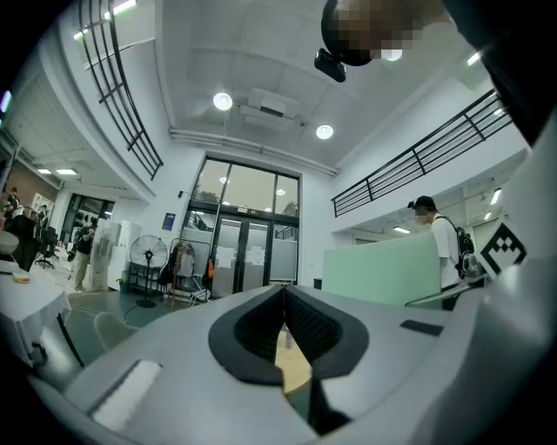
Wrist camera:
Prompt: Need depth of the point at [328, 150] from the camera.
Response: 4.50 meters from the camera.

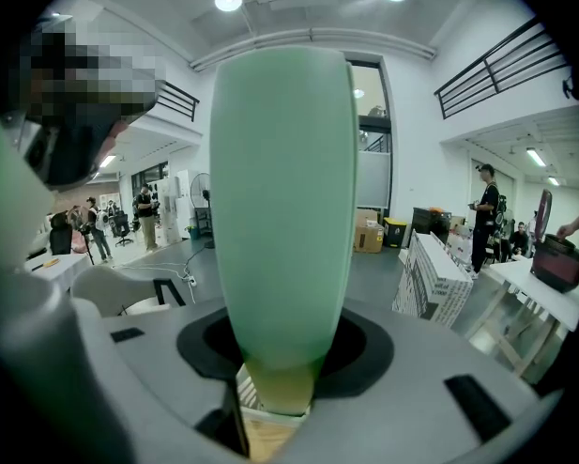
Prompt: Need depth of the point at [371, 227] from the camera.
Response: 2.08 meters from the camera.

